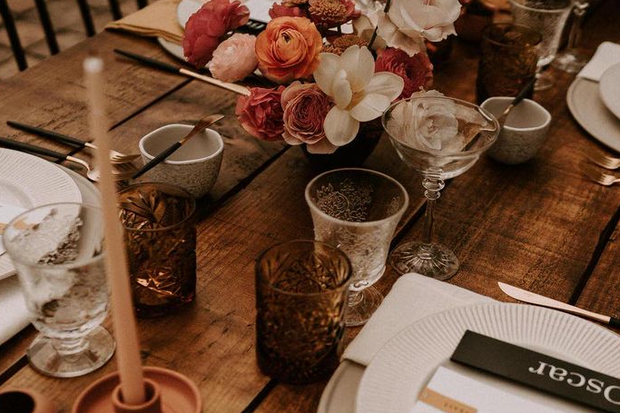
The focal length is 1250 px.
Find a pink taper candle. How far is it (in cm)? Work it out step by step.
Position in the image: (113, 244)
Endpoints: (92, 56), (135, 402)
Size in pixels = √((135 − 92)² + (402 − 56)²) = 349 px
Actual size ≈ 26.0 cm
Depth = focal length × actual size / size in pixels = 1250 × 26.0 / 349 = 93.1 cm
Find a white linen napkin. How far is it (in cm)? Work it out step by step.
Position in the image: (407, 312)
Endpoints: (341, 358), (454, 285)
Size in pixels = √((454 − 341)² + (358 − 285)²) = 135 px
Actual size ≈ 13.2 cm
Depth = focal length × actual size / size in pixels = 1250 × 13.2 / 135 = 122.2 cm
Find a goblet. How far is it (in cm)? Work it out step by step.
Position in the image: (437, 161)
Endpoints: (423, 273), (443, 95)
Size in pixels = √((443 − 423)² + (273 − 95)²) = 179 px
Actual size ≈ 18.5 cm
Depth = focal length × actual size / size in pixels = 1250 × 18.5 / 179 = 129.2 cm
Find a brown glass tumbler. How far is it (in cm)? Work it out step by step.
Position in the image: (300, 309)
Endpoints: (294, 382), (307, 240)
Size in pixels = √((307 − 294)² + (382 − 240)²) = 143 px
Actual size ≈ 13.0 cm
Depth = focal length × actual size / size in pixels = 1250 × 13.0 / 143 = 113.6 cm
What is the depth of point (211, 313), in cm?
124.2
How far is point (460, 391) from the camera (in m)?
1.113
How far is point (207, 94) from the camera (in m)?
1.672
